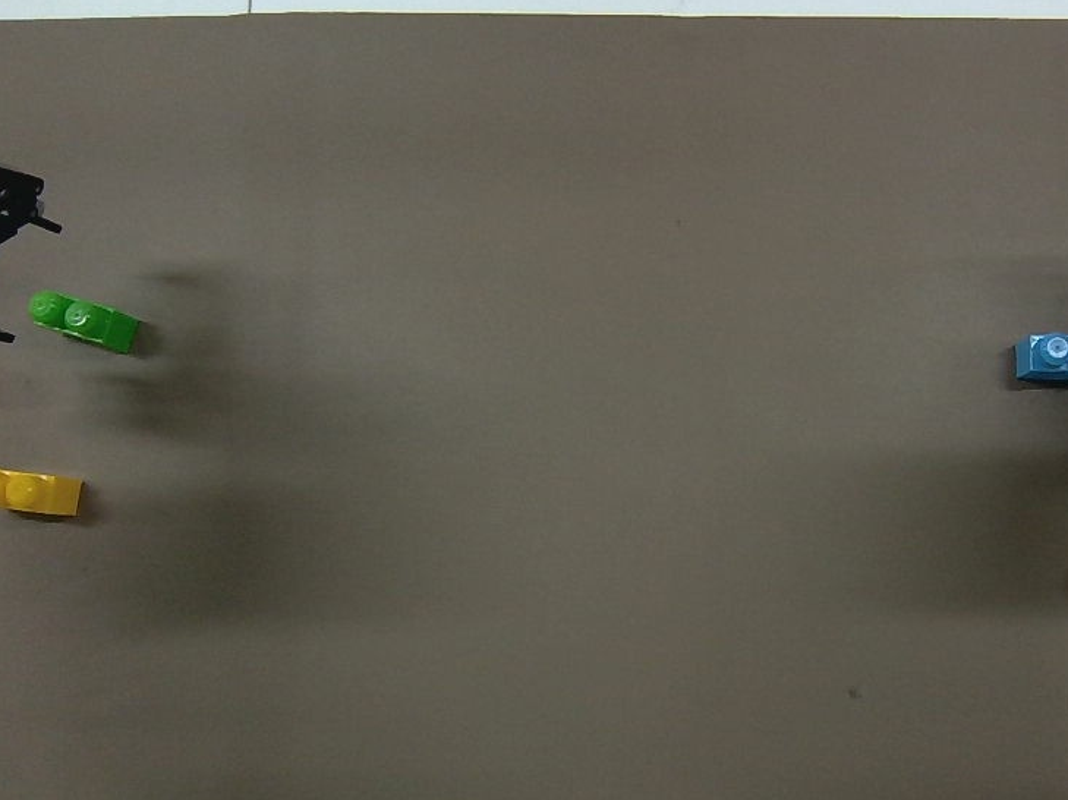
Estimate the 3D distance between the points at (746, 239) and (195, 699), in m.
0.602
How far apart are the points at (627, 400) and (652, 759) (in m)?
0.301
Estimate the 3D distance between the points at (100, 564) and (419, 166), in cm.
43.4
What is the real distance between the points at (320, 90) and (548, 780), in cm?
63.1
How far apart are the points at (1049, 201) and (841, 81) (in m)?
0.212
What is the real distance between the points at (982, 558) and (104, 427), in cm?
75.2
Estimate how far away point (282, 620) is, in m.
0.842
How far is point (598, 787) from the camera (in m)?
0.826
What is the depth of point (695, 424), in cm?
86.4
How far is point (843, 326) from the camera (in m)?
0.872
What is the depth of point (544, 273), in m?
0.877
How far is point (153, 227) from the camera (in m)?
0.880
